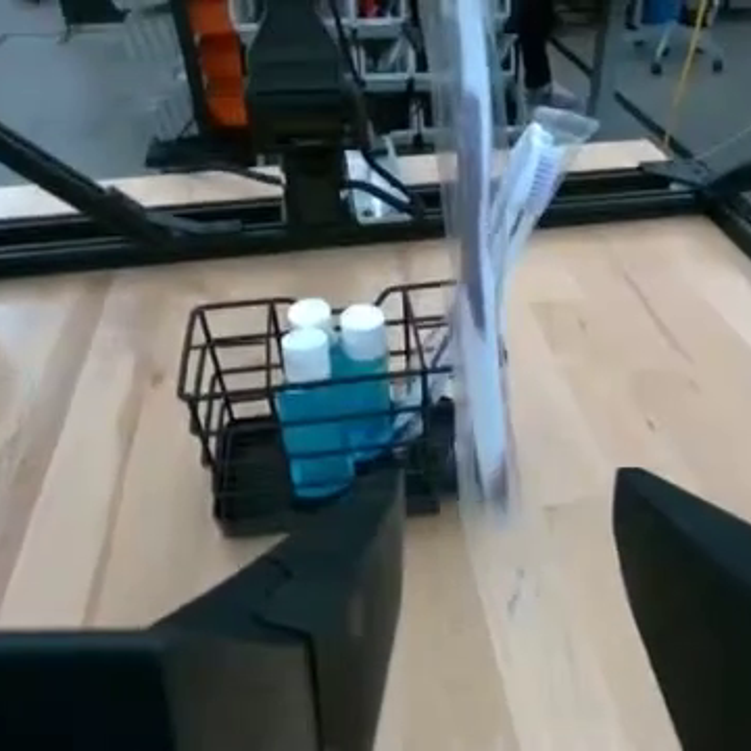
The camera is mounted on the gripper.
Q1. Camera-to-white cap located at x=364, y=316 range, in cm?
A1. 33.7 centimeters

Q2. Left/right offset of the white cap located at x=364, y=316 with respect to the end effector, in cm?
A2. 5.1 centimeters left

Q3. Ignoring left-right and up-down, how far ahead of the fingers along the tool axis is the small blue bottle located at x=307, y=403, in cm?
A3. 20.0 centimeters

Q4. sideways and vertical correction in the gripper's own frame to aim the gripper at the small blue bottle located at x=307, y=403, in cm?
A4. 7.6 centimeters left; 6.8 centimeters down

